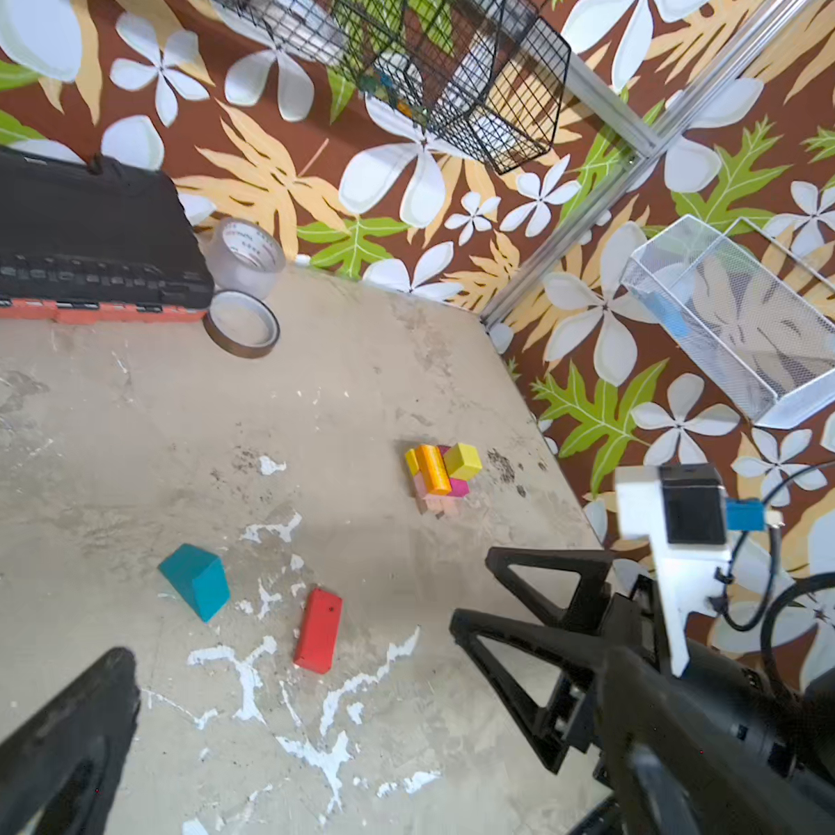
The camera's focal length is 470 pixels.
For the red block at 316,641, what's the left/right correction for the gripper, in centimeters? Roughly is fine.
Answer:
From here, 4 centimeters to the left.
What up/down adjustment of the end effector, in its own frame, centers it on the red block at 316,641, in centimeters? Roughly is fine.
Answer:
Shift 26 centimeters down.
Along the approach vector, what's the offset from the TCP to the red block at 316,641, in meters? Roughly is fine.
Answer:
Estimated 0.21 meters.
